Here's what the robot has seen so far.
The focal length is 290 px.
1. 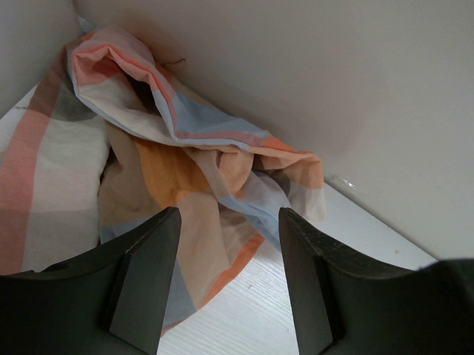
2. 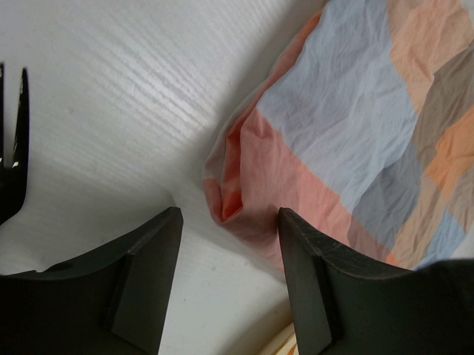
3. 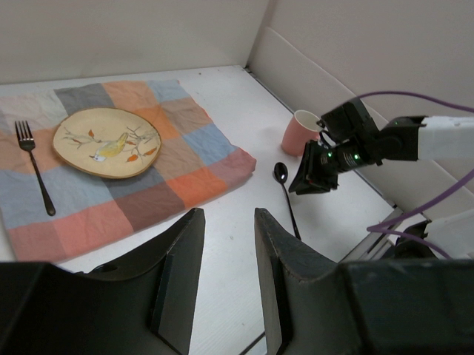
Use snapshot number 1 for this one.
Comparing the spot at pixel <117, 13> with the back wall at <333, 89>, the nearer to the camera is the back wall at <333, 89>.
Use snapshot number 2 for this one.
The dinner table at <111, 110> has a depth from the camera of 12.2 cm.
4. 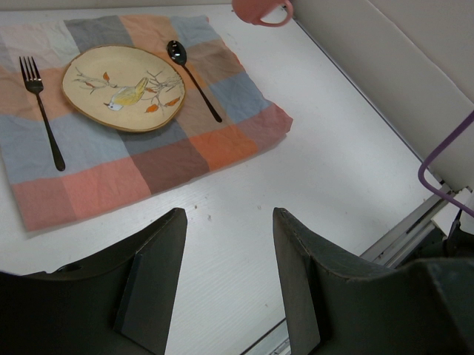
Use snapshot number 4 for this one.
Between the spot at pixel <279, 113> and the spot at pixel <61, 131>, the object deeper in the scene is the spot at pixel <279, 113>.
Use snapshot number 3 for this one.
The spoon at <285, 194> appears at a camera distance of 67.8 cm.
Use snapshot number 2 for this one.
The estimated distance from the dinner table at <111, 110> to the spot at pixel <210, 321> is 14.3 cm.
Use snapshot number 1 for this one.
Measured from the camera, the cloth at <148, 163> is 25.6 cm away.
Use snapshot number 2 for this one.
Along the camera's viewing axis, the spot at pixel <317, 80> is 16.9 cm out.
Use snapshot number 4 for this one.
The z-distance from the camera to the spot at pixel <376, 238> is 54.3 cm.
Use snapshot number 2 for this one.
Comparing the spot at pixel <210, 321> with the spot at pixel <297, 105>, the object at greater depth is the spot at pixel <210, 321>.
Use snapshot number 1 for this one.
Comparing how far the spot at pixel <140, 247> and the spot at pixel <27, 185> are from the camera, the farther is the spot at pixel <27, 185>.
